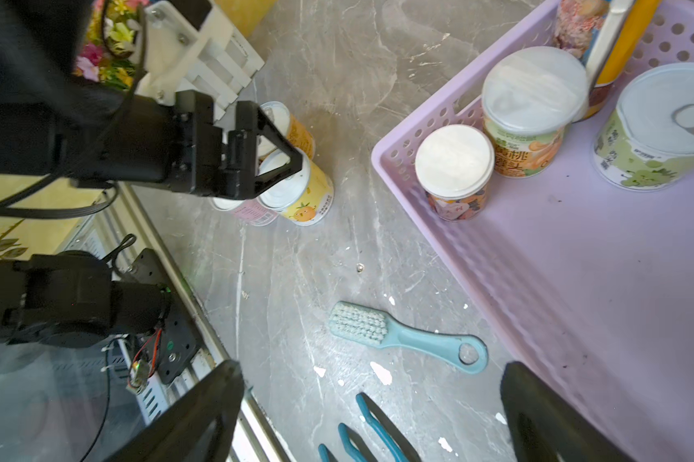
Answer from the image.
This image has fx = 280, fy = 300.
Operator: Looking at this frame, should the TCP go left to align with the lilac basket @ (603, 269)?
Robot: no
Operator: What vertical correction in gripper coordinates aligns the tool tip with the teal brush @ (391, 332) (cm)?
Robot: 13.8cm down
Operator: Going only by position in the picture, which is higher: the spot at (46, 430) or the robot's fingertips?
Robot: the robot's fingertips
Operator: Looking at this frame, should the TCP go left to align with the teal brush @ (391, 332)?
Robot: no
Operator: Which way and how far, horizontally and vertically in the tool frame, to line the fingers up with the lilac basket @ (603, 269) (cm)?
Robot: 20.8cm to the right; 5.8cm down
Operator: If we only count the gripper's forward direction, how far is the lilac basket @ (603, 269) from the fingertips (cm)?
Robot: 13.7cm
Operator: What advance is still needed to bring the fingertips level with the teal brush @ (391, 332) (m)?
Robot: 0.144m
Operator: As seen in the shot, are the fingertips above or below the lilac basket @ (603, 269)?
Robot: below
